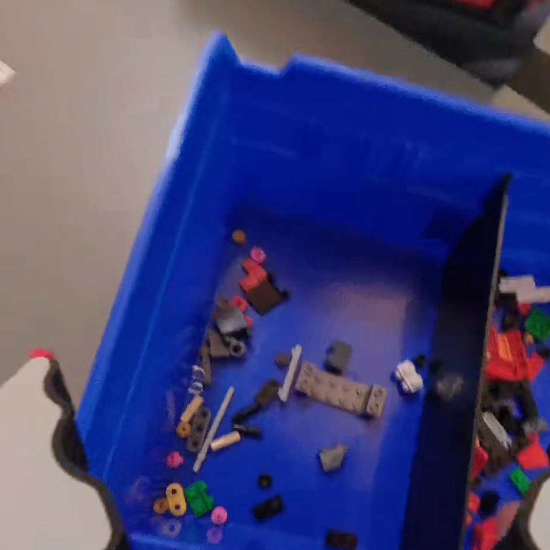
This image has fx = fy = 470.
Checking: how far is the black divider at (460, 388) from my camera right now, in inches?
8.1 inches
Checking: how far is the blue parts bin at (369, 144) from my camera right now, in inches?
9.4 inches
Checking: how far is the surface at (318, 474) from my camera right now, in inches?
9.4 inches
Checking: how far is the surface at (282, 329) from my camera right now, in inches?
10.7 inches
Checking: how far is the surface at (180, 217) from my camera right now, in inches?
8.2 inches
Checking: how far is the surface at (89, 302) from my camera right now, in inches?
10.8 inches
